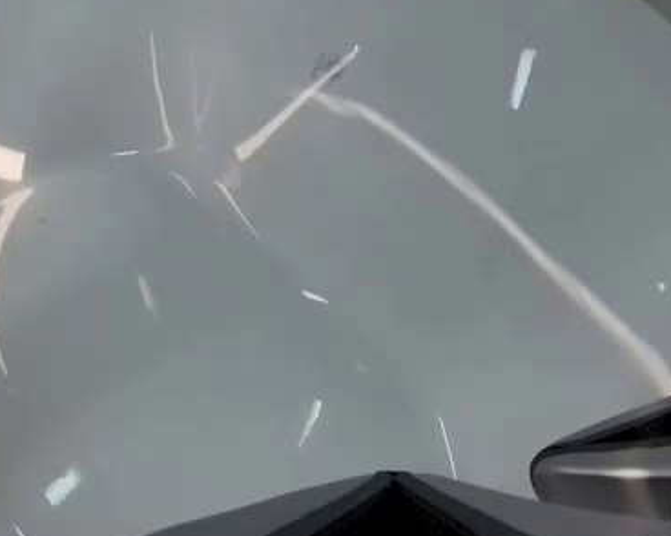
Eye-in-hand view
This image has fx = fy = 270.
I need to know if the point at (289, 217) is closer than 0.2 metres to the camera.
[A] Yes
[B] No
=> B
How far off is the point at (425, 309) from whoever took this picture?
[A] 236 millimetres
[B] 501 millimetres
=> A
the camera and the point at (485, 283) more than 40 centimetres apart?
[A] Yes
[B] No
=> B
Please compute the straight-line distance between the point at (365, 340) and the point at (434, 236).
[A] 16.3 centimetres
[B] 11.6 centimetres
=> B
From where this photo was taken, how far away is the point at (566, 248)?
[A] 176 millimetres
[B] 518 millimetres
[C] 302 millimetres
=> A
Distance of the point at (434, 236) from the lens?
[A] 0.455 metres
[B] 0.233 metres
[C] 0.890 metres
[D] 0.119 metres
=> B
